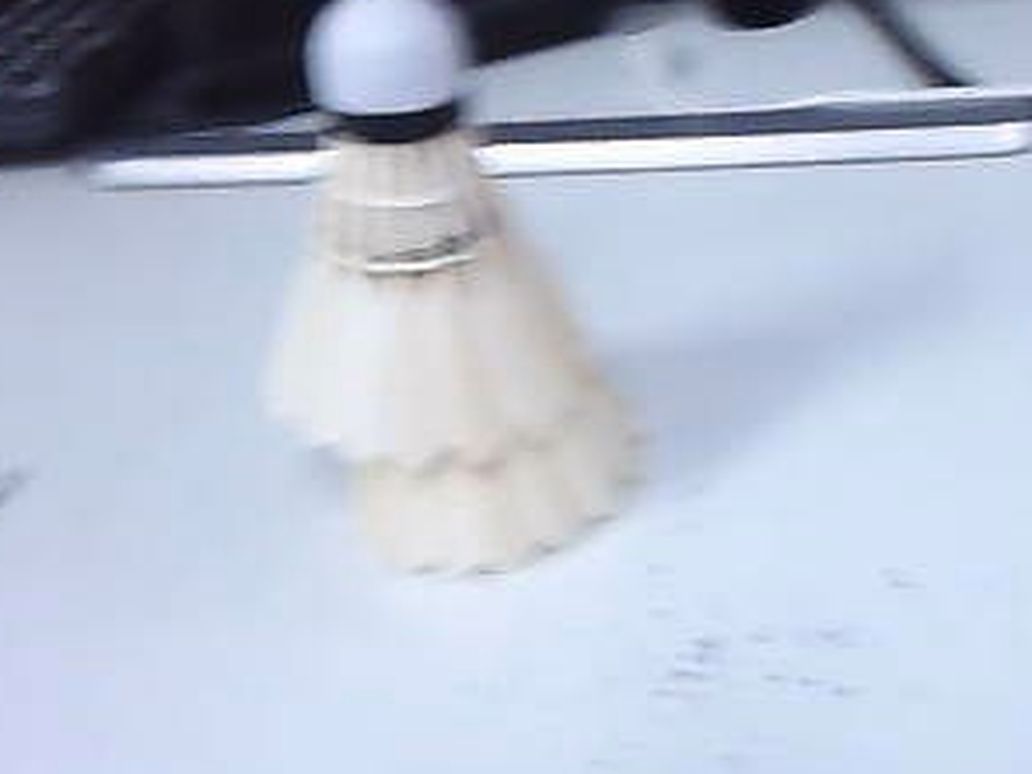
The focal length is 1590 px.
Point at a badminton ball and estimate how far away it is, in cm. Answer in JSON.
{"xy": [432, 362], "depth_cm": 30.4}
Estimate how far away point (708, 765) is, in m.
0.267
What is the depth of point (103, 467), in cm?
37.8
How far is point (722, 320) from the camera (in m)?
0.387
